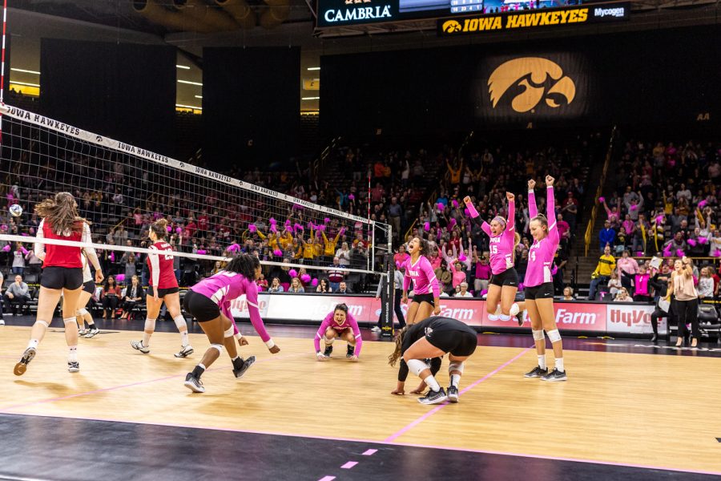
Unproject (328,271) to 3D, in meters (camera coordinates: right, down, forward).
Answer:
(-0.99, 0.94, 21.03)

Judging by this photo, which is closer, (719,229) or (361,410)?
(361,410)

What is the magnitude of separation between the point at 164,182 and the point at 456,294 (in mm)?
10913

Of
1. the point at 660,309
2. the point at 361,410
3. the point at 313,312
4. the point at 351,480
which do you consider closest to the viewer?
the point at 351,480

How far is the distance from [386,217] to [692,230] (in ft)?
31.8

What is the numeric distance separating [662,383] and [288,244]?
1121 cm

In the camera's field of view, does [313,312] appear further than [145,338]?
Yes

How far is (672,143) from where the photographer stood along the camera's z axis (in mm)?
24859

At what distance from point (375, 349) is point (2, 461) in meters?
8.32

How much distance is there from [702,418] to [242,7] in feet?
77.3

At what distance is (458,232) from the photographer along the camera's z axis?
68.5 ft

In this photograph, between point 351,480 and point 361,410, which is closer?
point 351,480

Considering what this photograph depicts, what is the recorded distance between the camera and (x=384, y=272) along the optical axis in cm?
1451

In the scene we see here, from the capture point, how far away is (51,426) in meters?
5.05

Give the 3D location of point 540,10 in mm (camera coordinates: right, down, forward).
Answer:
(5022, -6409, 19203)

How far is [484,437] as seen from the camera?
5.03m

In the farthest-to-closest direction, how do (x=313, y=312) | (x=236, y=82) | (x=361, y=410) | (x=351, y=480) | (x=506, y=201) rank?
1. (x=236, y=82)
2. (x=506, y=201)
3. (x=313, y=312)
4. (x=361, y=410)
5. (x=351, y=480)

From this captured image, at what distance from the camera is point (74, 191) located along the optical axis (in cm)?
2414

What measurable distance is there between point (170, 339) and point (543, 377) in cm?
730

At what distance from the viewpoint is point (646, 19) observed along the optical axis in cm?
2469

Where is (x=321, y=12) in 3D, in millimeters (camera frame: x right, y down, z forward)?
(-1197, -7021, 21188)

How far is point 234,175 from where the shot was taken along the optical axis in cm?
2842

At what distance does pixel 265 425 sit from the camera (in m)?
5.30
